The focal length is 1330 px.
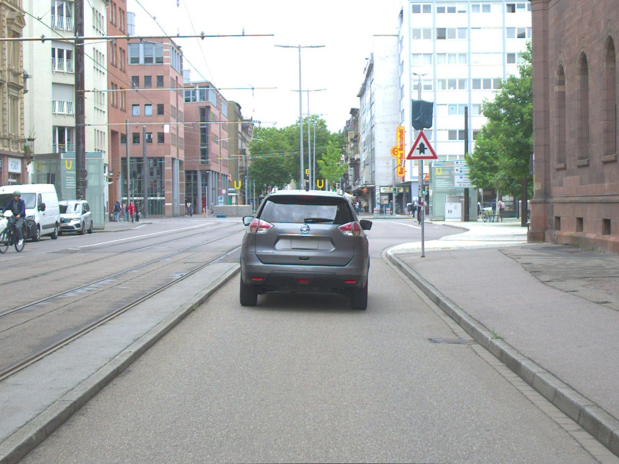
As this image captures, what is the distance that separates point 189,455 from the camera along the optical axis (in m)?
7.53

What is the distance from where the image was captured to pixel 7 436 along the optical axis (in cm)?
756

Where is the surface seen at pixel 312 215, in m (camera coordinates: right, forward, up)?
(0.03, 17.69, 0.22)

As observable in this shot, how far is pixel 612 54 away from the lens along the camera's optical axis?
31.8 metres

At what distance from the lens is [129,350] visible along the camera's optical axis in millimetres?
11770

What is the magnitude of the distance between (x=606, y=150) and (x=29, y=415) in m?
25.9

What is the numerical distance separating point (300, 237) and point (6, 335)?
530cm

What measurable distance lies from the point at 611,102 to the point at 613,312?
17229 mm

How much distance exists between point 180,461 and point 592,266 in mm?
17590

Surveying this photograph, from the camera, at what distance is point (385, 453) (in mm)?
7736

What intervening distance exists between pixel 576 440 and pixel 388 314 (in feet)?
29.0

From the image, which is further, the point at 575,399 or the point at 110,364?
the point at 110,364

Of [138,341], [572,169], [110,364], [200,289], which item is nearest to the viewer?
[110,364]

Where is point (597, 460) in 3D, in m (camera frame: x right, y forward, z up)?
(1.67, 7.66, -1.32)

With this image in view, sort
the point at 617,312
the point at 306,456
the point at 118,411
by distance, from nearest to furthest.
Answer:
the point at 306,456, the point at 118,411, the point at 617,312

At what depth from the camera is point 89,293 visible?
18.7 meters

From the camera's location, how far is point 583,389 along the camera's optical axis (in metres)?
9.91

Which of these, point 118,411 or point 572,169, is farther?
point 572,169

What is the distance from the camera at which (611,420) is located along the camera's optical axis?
339 inches

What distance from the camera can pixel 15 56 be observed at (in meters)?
69.6

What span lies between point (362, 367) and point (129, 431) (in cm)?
384

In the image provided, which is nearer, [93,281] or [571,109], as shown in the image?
[93,281]

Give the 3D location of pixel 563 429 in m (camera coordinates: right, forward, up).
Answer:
(1.67, 8.68, -1.29)
